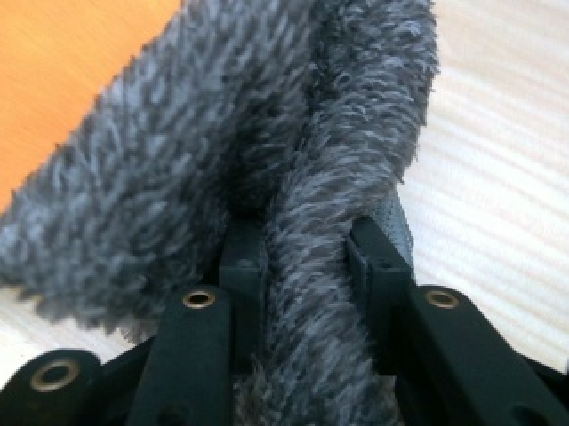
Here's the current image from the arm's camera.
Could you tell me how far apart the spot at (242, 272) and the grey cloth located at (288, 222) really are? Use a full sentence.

The distance from the spot at (242, 272) to the grey cloth located at (288, 222) is 1.9 centimetres.

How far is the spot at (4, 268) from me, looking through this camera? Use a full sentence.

The range from the camera to the spot at (4, 268) is 6.8 centimetres.

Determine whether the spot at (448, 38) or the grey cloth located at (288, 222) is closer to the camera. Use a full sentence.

Comparing the spot at (448, 38) and the grey cloth located at (288, 222), the smaller distance from the camera belongs to the grey cloth located at (288, 222).

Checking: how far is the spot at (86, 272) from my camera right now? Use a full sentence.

Looking through the camera, the spot at (86, 272) is about 7.2 centimetres away.

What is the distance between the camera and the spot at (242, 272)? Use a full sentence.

The camera sees the spot at (242, 272) at a depth of 7.7 centimetres.

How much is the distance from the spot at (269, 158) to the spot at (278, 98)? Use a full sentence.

The real-world distance between the spot at (269, 158) and the spot at (278, 98) is approximately 1.5 centimetres.

